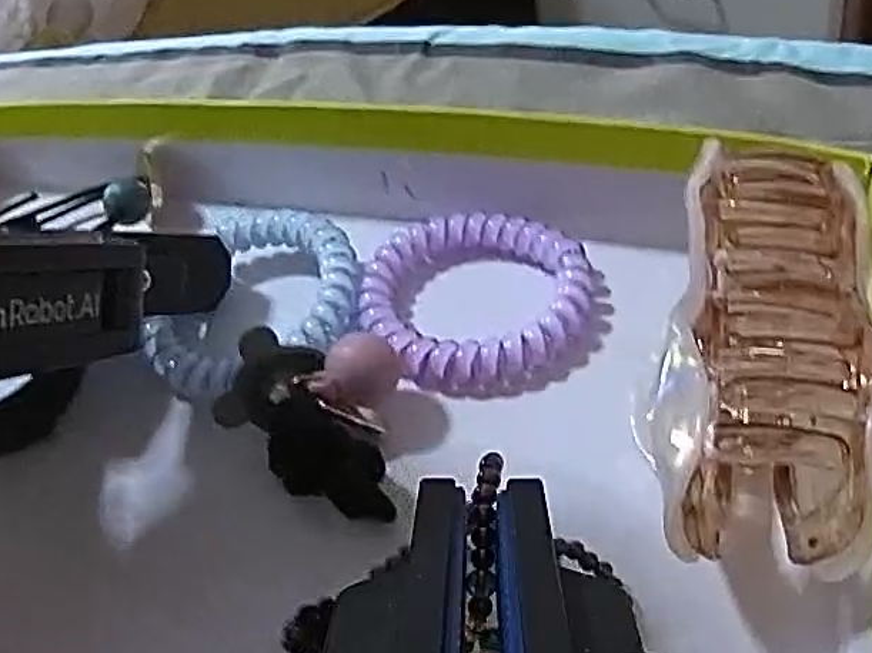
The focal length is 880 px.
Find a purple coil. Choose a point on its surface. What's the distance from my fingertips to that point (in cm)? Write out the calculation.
Where the fingertips would meet: pixel (477, 530), depth ≈ 12.9 cm
Purple coil: pixel (464, 368), depth ≈ 18.2 cm
Ahead = object depth − fingertip depth = 18.2 − 12.9 = 5.3 cm
Right of the fingertips ≈ -0.2 cm
Down from the fingertips ≈ -2.0 cm
Total distance = √(ahead² + right² + down²) = √(5.3² + (-0.2)² + (-2.0)²) = 5.7 cm
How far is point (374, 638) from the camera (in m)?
0.09
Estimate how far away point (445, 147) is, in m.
0.21
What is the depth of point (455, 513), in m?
0.11
